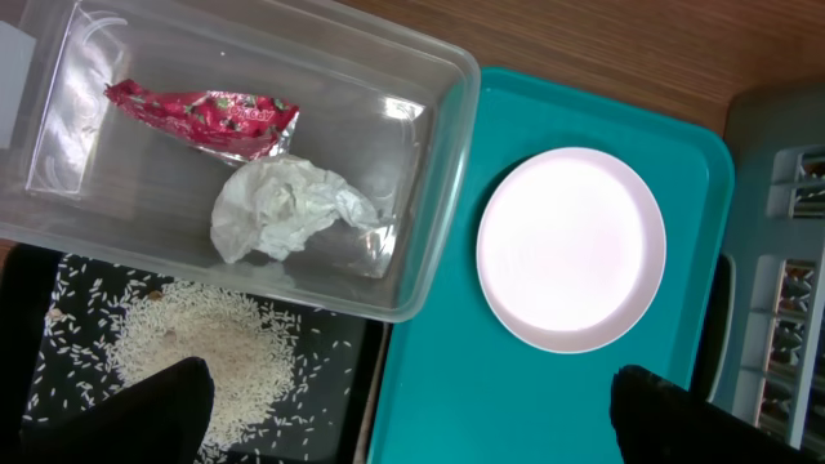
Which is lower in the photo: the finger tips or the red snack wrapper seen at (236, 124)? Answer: the finger tips
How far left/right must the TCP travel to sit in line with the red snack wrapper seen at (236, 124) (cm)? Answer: 13.9cm left
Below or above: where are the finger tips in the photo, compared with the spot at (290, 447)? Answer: above
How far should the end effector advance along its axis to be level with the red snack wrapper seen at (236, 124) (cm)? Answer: ~26.0cm
